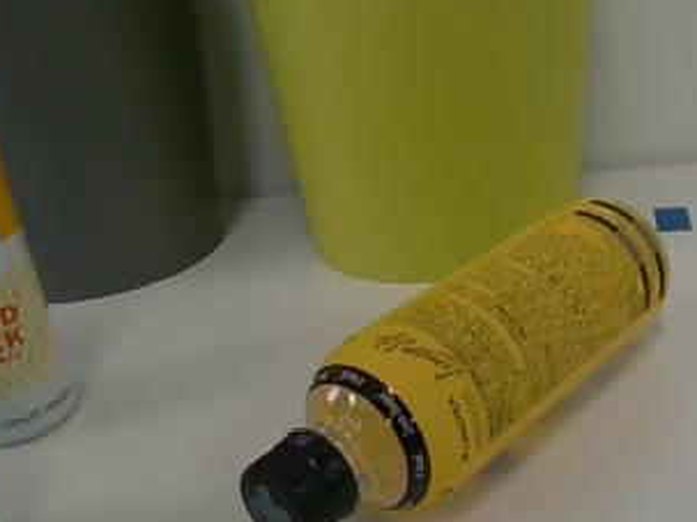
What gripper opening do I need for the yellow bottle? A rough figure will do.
approximately 6 centimetres
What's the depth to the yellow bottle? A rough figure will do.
approximately 30 centimetres
